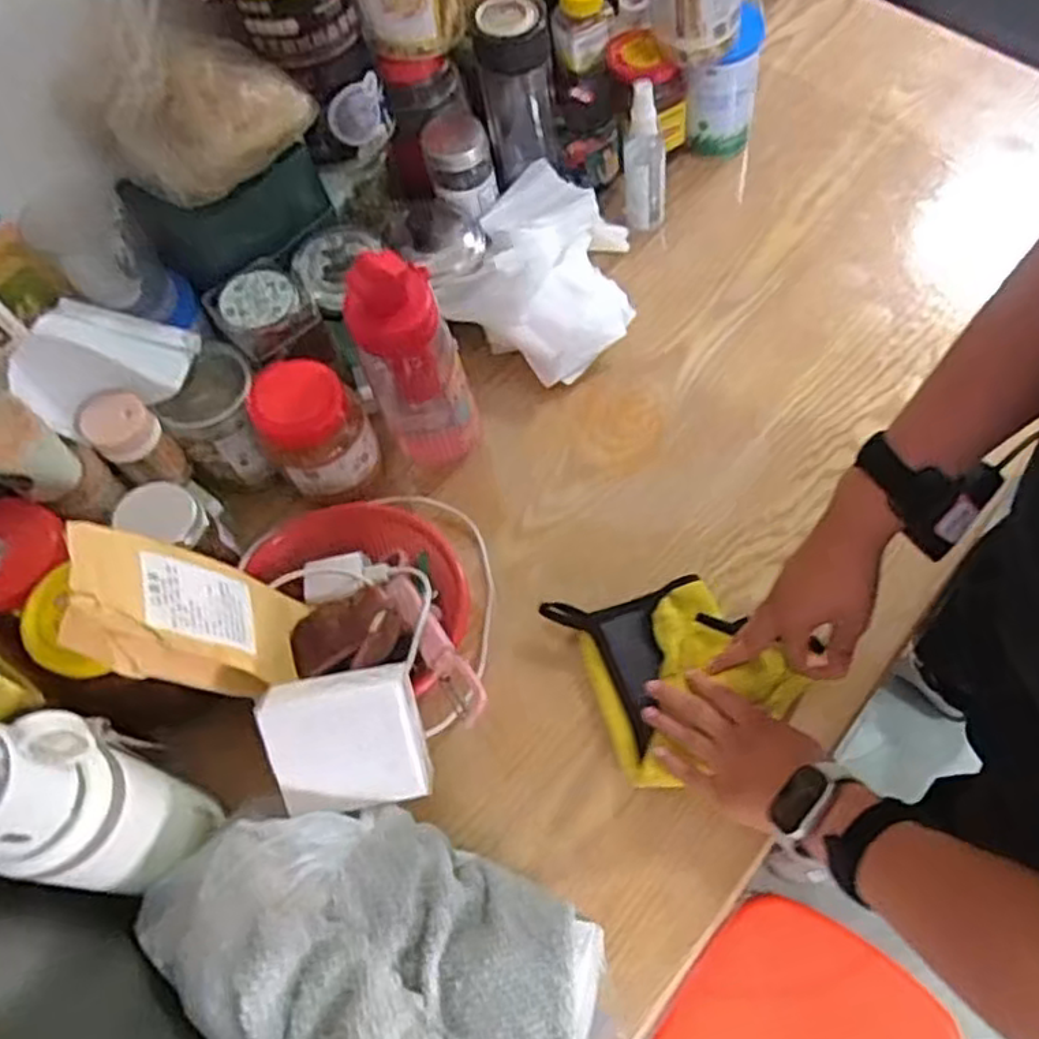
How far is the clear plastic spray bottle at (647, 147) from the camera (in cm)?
78.1
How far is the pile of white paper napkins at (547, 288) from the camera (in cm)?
77.3
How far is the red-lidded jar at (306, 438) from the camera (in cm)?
66.5
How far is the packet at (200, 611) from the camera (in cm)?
55.9
